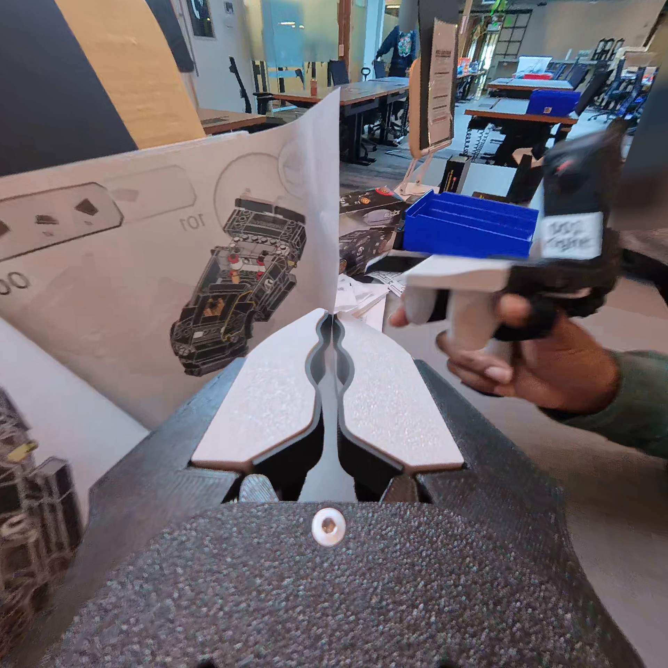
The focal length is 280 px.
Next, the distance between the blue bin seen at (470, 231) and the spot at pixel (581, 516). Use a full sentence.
The estimated distance from the spot at pixel (581, 516) to the blue bin seen at (470, 231) is 543 millimeters.

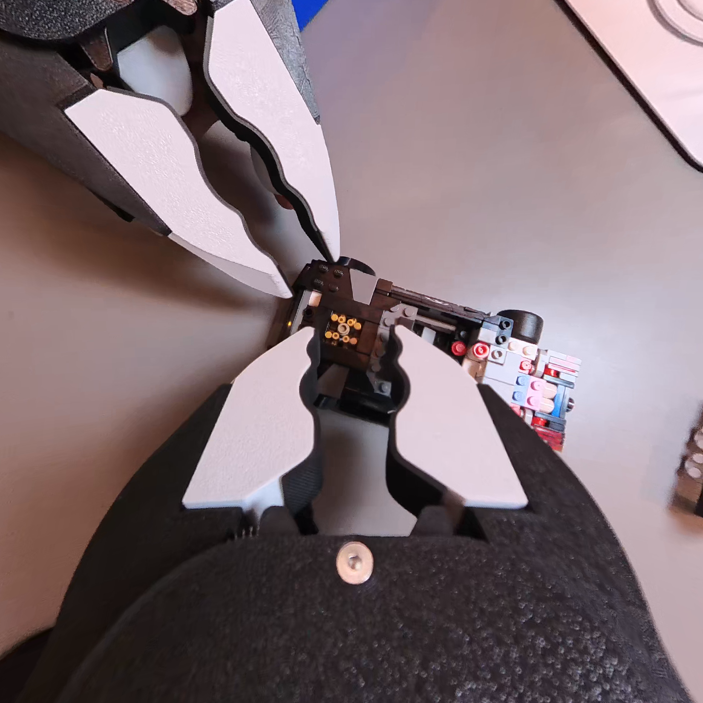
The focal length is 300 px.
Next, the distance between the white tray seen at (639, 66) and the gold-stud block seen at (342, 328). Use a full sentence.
The estimated distance from the gold-stud block seen at (342, 328) to the white tray seen at (639, 66) is 261 millimeters.

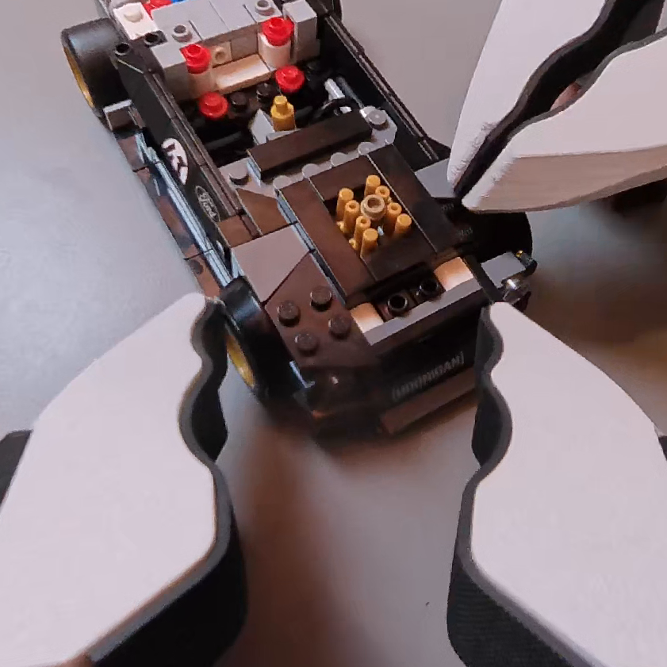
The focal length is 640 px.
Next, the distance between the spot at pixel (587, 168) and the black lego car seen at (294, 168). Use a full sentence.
The estimated distance from the black lego car seen at (294, 168) to the spot at pixel (587, 168) is 68 millimeters.

